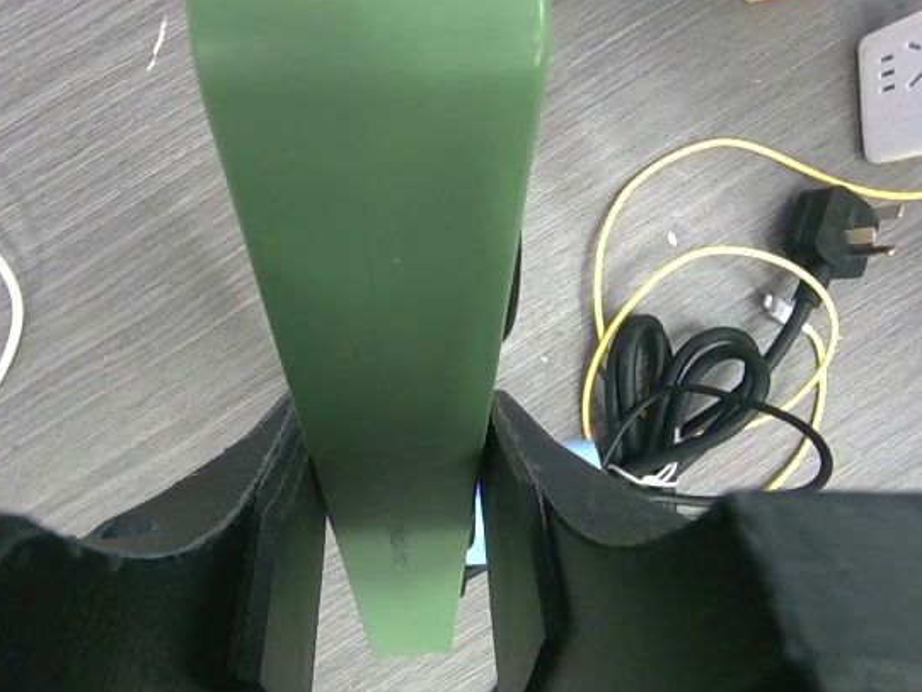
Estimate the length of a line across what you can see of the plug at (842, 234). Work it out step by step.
Actual span ~ 4.0 cm
Opposite edges: (827, 284), (855, 194)
Span in the image = sqrt((855 - 827)**2 + (284 - 194)**2) = 94 px
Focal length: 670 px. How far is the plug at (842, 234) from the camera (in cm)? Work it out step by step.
Distance from the camera = focal length * actual span / span in the image = 670 * 4.0 / 94 = 28.5 cm
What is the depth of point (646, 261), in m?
0.305
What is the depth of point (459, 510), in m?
0.135
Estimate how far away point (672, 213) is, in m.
0.304
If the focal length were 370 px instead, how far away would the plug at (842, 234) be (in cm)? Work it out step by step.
Distance from the camera = focal length * actual span / span in the image = 370 * 4.0 / 94 = 15.7 cm
